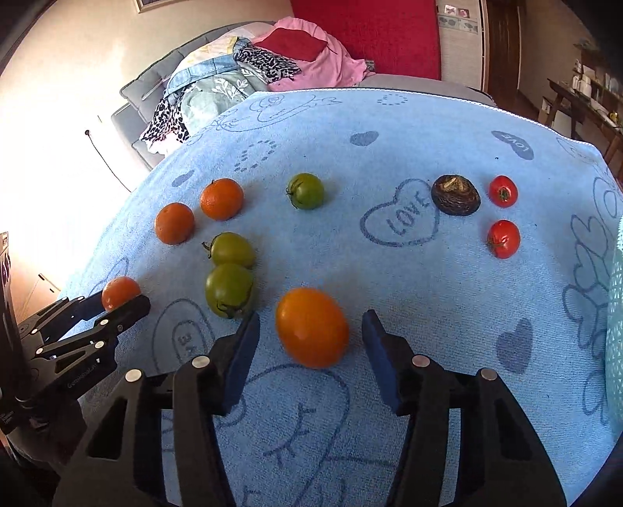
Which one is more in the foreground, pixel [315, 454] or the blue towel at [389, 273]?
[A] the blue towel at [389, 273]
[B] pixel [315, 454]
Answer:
B
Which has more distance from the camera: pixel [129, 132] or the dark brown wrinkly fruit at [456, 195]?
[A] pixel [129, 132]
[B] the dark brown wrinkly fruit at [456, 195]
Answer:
A
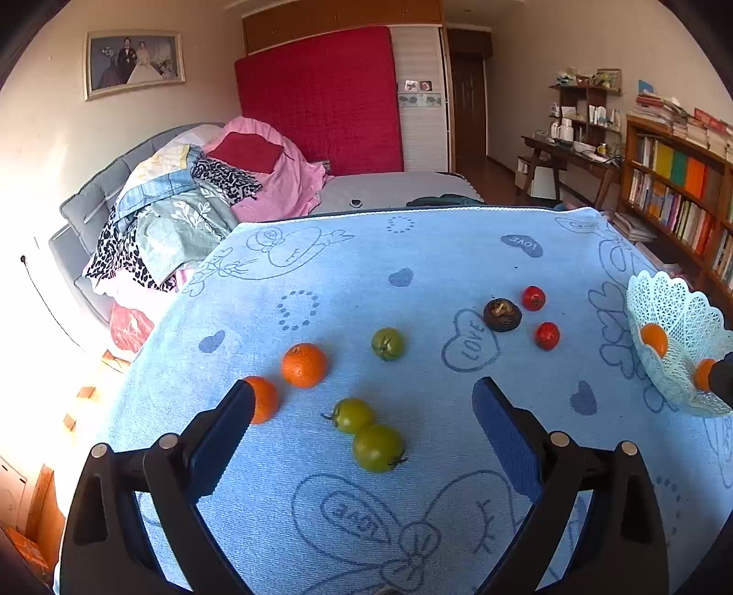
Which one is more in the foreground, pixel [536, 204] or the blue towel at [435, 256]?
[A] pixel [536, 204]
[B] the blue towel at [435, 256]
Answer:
B
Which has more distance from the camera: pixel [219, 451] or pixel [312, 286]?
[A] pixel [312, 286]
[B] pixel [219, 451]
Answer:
A
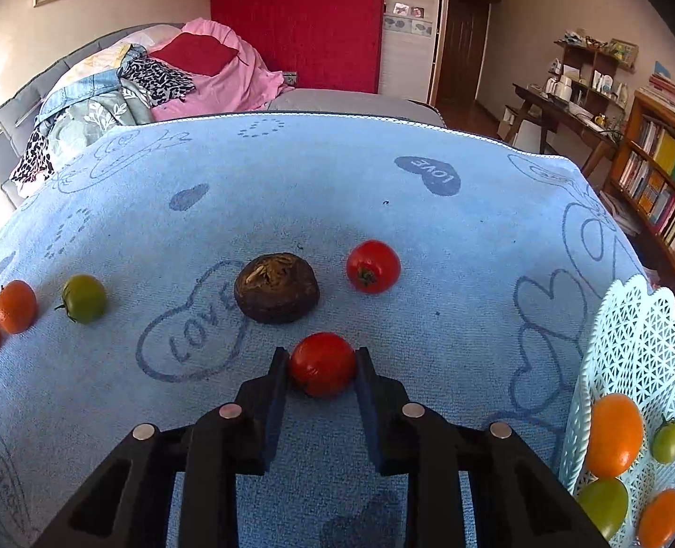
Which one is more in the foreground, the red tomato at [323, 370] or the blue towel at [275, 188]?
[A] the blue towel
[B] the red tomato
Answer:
B
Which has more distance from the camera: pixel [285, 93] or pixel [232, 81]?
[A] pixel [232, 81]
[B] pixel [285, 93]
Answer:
B
